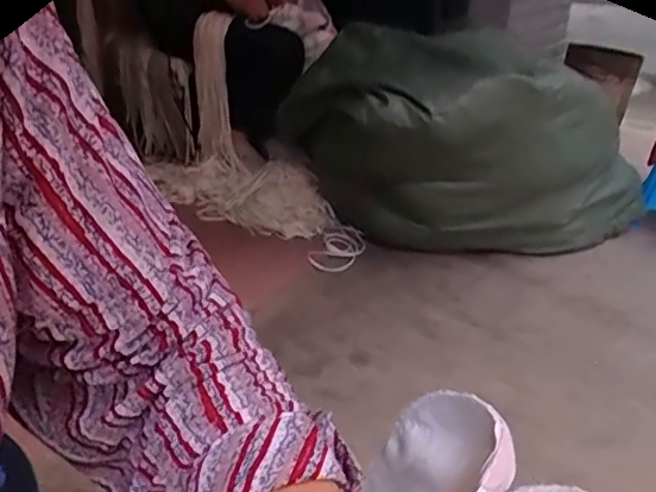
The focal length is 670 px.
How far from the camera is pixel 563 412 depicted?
3.303 ft

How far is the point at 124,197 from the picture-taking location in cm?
26.4

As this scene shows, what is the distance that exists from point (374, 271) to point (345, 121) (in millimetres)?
350

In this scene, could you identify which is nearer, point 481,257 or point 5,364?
point 5,364

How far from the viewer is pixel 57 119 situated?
0.792ft

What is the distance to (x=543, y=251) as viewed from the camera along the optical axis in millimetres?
1537

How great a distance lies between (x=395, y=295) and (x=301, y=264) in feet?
0.749

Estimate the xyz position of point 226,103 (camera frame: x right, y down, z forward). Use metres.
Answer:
(-0.297, -0.415, 1.956)

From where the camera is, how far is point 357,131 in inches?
54.14

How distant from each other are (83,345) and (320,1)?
1940 mm

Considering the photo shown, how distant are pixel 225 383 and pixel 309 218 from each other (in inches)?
54.86

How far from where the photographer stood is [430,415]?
1.201ft

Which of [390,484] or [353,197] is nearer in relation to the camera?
[390,484]

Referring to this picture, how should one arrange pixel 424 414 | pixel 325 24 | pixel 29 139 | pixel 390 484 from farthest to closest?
1. pixel 325 24
2. pixel 390 484
3. pixel 424 414
4. pixel 29 139

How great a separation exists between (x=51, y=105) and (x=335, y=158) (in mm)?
1290

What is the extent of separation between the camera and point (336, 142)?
57.99 inches

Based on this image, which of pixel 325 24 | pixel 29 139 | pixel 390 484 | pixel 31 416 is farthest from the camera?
pixel 325 24

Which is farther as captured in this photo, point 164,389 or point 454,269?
point 454,269

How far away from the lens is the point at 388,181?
141.1 cm

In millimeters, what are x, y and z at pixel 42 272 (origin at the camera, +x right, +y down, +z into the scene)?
(-107, 10, 251)

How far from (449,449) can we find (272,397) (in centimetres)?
13.0

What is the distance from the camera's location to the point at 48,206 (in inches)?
9.46

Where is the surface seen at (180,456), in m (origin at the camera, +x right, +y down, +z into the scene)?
(-0.059, 0.084, 0.265)
